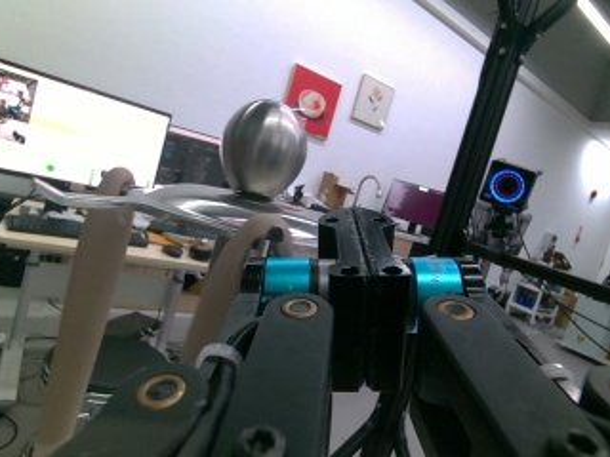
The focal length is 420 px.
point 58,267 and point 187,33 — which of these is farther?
point 187,33

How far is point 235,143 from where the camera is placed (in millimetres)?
153

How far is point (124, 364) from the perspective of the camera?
1.138 metres

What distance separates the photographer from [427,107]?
12.264 ft

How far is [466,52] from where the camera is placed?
380.7 cm

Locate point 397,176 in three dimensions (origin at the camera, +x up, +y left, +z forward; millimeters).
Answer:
(476, -840, 3741)

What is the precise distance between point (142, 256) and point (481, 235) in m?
1.124

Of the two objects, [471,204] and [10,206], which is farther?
[10,206]

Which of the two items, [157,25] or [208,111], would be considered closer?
[157,25]

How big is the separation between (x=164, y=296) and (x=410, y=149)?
2639 millimetres

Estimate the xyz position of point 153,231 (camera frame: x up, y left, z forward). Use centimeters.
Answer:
(-1.2, 64.6, 177.7)

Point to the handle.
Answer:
(88, 307)

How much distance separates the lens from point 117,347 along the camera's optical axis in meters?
1.211

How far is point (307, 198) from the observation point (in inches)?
128.42

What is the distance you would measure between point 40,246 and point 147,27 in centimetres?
185.2

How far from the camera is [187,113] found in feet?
9.185

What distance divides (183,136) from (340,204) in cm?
185.4

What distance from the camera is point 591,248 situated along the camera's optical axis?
5616 millimetres
